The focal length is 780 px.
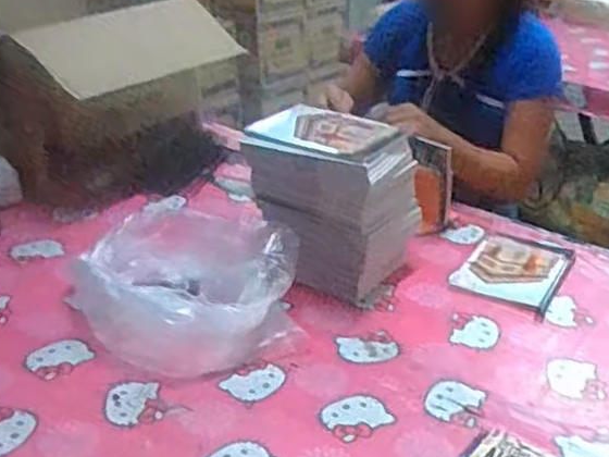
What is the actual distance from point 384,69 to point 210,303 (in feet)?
2.609

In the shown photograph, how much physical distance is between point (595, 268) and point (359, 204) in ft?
1.379

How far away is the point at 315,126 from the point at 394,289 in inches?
10.81

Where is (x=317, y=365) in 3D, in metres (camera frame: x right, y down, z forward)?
(0.017, 0.180, 1.017)

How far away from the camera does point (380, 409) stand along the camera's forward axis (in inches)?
36.88

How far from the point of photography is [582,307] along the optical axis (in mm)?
1124

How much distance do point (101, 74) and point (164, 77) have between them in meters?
0.138

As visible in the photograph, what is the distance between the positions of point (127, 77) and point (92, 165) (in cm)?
18.3

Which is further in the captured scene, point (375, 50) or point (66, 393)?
point (375, 50)

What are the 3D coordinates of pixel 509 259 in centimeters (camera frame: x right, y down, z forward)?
(33.9, 5.1, 126.0)

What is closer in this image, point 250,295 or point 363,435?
point 363,435

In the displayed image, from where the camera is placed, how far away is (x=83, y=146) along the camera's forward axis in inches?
58.98

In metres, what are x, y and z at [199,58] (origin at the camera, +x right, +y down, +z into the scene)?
(-0.213, -0.350, 1.652)

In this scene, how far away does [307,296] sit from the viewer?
45.30 inches

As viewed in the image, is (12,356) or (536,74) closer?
(12,356)

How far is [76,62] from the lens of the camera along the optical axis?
1475 mm

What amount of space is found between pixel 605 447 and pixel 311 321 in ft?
1.414

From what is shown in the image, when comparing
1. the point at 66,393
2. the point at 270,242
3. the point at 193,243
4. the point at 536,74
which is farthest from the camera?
the point at 536,74

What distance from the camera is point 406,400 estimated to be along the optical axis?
0.946 metres

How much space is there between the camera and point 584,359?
102.0cm

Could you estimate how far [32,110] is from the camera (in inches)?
59.01

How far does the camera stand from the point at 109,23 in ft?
5.114

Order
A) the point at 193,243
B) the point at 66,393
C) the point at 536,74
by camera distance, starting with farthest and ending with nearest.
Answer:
the point at 536,74 > the point at 193,243 > the point at 66,393
